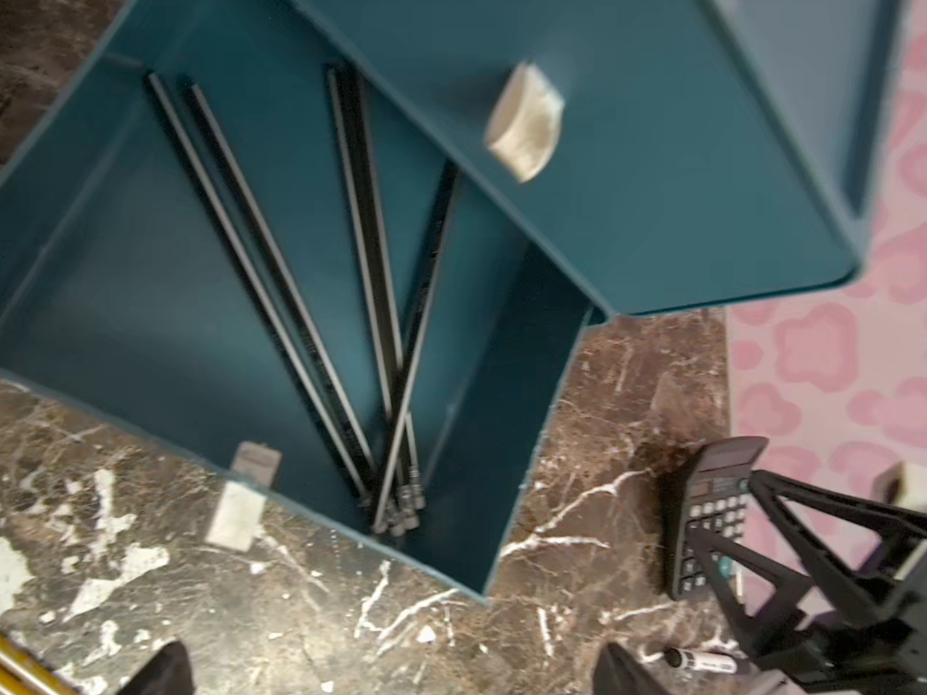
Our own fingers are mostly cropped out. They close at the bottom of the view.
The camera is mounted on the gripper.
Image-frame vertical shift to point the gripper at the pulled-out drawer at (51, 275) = Up
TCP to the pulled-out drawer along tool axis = 11.1 cm
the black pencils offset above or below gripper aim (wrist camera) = Up by 2.4 cm
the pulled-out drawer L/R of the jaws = Left
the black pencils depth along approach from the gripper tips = 15.6 cm
